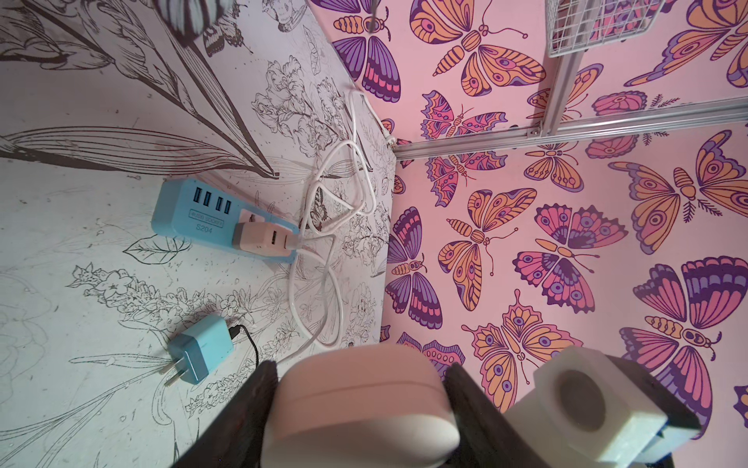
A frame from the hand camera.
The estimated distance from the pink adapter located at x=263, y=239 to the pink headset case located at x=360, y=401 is 21cm.
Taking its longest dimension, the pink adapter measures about 7cm.
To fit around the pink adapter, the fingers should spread 3cm.
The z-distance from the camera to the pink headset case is 8cm.
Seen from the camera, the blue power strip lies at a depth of 23cm.
